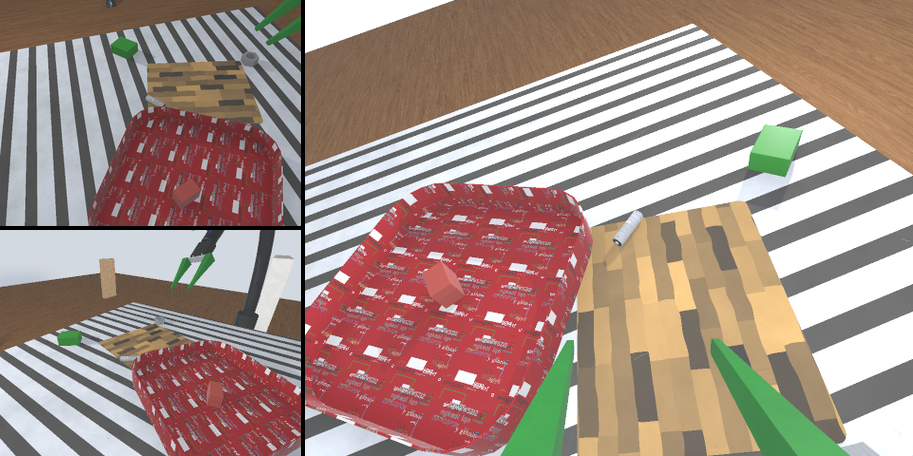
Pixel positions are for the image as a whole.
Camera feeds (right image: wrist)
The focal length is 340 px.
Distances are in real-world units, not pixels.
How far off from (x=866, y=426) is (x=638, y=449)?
0.181 meters

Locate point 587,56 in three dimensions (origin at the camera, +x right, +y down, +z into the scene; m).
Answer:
(-0.143, -1.145, 2.244)

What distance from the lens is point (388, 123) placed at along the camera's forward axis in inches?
88.11

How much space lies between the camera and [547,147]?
0.576 meters

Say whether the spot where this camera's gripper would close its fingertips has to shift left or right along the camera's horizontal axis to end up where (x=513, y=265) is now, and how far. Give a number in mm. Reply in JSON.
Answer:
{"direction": "left", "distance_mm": 140}

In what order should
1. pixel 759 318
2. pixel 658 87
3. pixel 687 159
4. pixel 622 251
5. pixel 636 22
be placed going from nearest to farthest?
pixel 759 318, pixel 622 251, pixel 687 159, pixel 658 87, pixel 636 22

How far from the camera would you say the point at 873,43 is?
66.09 inches

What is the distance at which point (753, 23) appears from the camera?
2.050m

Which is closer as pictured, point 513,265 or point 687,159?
point 513,265

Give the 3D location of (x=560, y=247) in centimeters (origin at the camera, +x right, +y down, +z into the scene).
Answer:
(-6.2, 2.5, 43.1)

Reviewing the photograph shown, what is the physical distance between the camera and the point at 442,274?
0.401 m

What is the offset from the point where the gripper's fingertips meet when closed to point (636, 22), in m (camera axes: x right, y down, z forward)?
(0.177, -1.526, 2.242)

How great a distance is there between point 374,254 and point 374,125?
231.6cm

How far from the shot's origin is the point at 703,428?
0.284m

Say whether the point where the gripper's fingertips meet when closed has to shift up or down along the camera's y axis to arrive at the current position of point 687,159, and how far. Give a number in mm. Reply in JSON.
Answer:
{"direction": "up", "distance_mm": 158}

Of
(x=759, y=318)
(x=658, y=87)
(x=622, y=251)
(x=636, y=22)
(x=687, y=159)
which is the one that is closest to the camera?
(x=759, y=318)

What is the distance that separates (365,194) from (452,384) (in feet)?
1.412

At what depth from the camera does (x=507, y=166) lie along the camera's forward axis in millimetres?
565

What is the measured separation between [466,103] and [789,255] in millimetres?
2299

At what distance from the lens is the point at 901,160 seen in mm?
1220

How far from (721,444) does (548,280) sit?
0.784 feet

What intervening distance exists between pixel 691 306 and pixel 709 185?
0.175 metres

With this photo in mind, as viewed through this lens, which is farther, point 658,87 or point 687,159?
point 658,87

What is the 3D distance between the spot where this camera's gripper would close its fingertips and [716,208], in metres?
0.295

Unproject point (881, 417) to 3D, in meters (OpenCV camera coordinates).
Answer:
(0.215, 0.149, 0.265)

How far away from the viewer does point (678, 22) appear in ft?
7.479
